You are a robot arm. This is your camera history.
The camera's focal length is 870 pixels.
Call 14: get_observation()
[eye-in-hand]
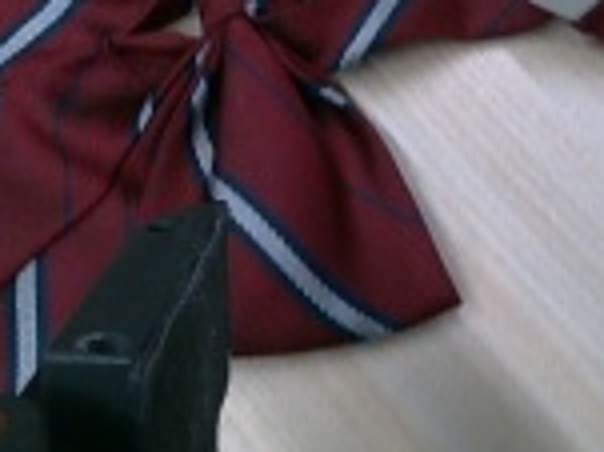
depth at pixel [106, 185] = 6.3 in
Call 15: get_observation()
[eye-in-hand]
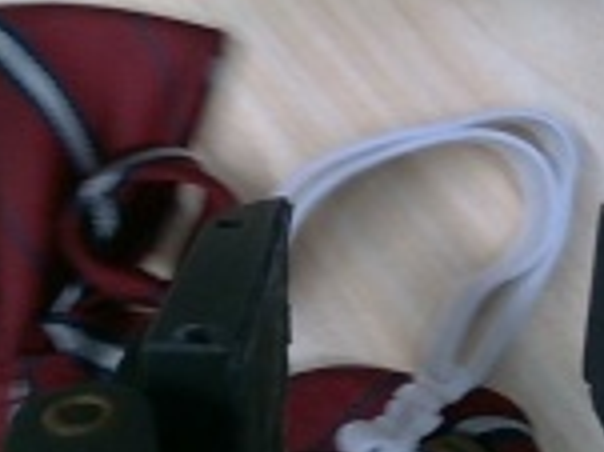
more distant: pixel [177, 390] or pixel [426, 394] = pixel [426, 394]
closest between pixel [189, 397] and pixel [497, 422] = pixel [189, 397]
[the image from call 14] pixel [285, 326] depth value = 5.7 in
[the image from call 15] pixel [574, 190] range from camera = 5.6 in
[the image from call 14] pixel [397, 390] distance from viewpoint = 5.8 in
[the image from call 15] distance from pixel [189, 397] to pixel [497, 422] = 3.0 in
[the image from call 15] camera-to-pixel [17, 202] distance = 5.4 in
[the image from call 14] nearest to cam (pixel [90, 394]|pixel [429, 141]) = pixel [90, 394]
